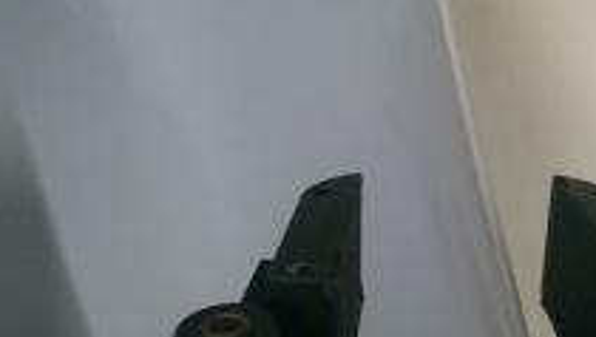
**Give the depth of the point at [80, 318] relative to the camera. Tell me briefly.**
It's roughly 10.5 inches from the lens.

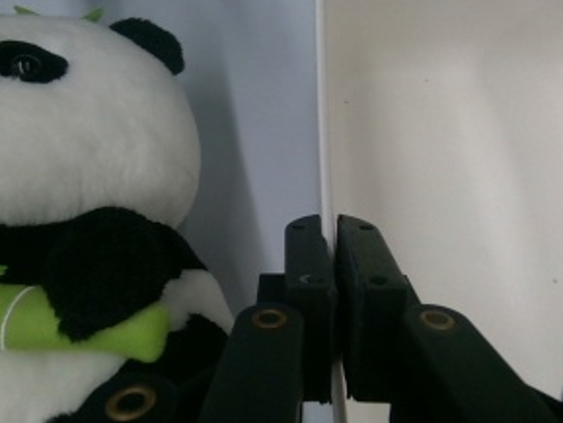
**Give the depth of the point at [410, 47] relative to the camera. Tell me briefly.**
It's roughly 9.2 inches from the lens.

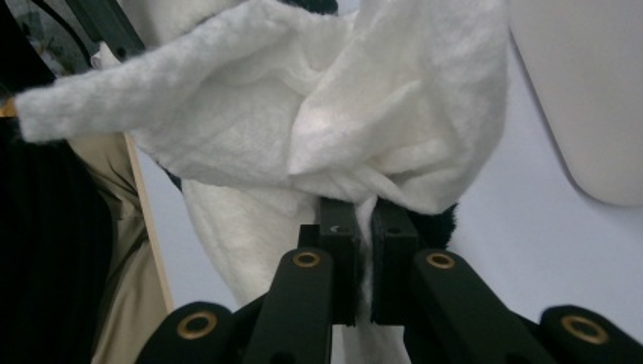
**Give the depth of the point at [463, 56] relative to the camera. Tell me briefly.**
It's roughly 3.0 inches from the lens.

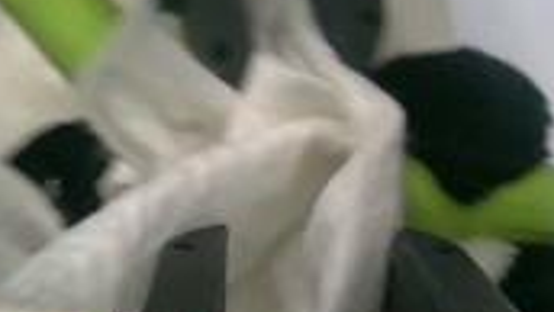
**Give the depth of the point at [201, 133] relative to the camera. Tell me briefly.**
It's roughly 4.1 inches from the lens.

